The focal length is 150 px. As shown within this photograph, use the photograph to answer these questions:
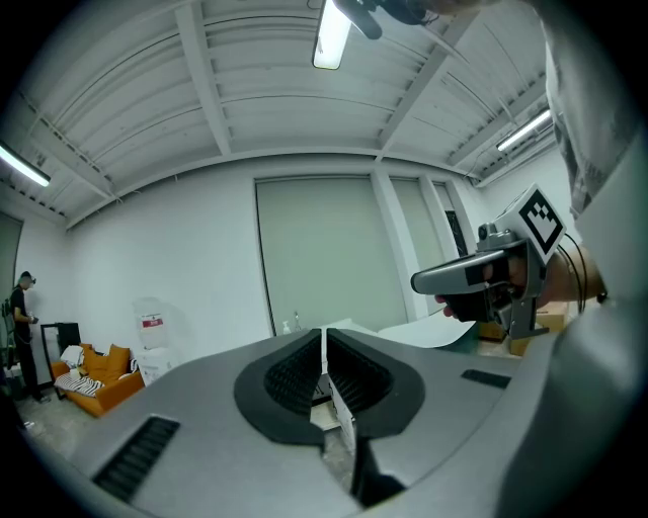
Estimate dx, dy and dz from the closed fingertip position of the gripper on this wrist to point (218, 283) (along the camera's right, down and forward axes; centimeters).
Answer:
(-98.7, 18.5, 112.1)

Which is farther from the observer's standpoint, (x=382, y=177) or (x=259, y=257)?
(x=382, y=177)

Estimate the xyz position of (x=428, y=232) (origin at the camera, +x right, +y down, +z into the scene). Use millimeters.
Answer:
(1676, -417, 2167)

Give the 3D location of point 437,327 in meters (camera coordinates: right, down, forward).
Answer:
(1.245, 0.765, 1.371)

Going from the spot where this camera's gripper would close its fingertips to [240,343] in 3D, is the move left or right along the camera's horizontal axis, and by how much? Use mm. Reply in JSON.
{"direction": "left", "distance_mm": 765}

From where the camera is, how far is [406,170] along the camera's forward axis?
83.37 inches

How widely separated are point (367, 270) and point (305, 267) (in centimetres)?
72.6

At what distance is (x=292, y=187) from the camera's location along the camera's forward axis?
176.8cm

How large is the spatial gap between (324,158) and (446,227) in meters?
2.13

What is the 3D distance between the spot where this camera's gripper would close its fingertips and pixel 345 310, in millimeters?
1598

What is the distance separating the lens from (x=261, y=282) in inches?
53.68

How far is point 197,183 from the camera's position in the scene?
1.35 meters

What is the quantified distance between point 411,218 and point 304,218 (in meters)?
1.63

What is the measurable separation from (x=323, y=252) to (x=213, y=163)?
5.342ft

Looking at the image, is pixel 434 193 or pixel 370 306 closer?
pixel 370 306

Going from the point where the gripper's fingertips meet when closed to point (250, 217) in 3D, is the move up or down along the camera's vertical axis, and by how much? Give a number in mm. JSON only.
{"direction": "up", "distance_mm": 466}

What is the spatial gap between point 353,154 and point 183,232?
2305 millimetres

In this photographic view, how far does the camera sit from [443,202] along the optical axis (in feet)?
8.16

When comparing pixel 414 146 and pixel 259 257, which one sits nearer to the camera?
pixel 259 257

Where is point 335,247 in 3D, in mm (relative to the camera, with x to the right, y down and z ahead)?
(125, -122, 1733)

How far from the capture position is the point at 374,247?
6.082ft

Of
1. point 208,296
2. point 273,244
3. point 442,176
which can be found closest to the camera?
point 208,296

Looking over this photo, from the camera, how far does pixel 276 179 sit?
1.73 metres

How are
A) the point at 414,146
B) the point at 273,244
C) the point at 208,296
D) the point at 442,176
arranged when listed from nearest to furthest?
the point at 208,296 → the point at 273,244 → the point at 414,146 → the point at 442,176

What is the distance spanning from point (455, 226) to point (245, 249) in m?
3.55

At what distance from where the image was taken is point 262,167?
5.113 feet

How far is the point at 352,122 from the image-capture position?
146.4cm
